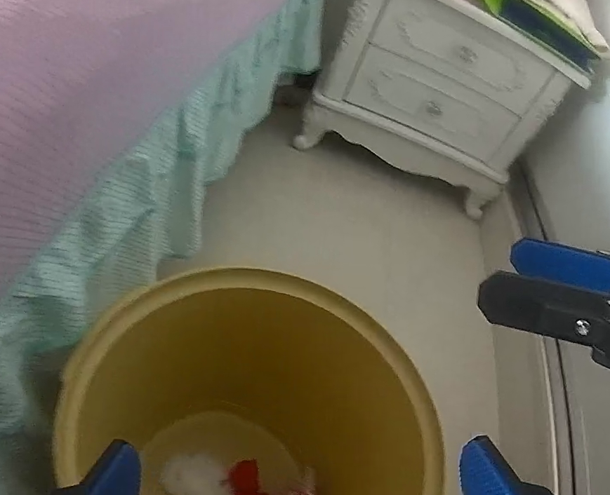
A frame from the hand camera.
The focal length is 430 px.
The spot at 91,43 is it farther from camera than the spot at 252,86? No.
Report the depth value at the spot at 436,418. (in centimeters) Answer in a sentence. Relative to the camera, the spot at 436,418 sits at a depth of 31.6 cm.
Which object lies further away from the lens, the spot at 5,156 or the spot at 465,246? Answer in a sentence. Of the two, the spot at 5,156 and the spot at 465,246, the farther is the spot at 465,246.
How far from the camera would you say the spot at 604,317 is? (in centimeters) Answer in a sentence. The picture puts the spot at 604,317 at a depth of 10.5 cm.
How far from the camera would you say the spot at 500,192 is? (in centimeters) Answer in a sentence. The spot at 500,192 lies at roughly 93.9 cm from the camera.
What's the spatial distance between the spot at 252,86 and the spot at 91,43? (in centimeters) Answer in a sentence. The actual distance between the spot at 252,86 and the spot at 91,43 is close to 42.3 cm.
